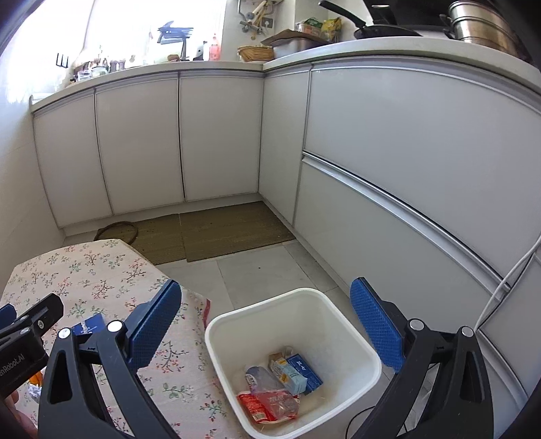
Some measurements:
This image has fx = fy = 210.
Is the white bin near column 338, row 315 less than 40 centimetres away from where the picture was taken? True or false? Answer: true
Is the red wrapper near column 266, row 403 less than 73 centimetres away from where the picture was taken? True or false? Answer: true
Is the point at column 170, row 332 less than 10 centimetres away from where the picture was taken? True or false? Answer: false
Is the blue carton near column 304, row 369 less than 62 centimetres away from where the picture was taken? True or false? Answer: true
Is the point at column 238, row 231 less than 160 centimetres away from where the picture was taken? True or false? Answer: true
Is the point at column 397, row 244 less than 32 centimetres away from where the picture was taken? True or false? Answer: false
